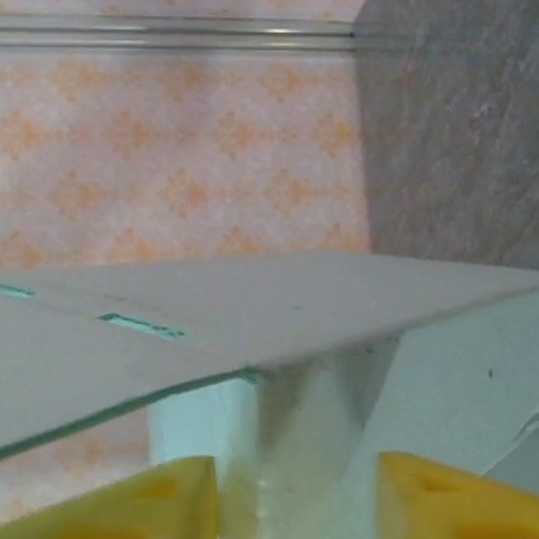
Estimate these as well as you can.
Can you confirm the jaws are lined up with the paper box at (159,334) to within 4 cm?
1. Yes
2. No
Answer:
1
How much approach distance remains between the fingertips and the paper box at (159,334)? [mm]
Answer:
18 mm
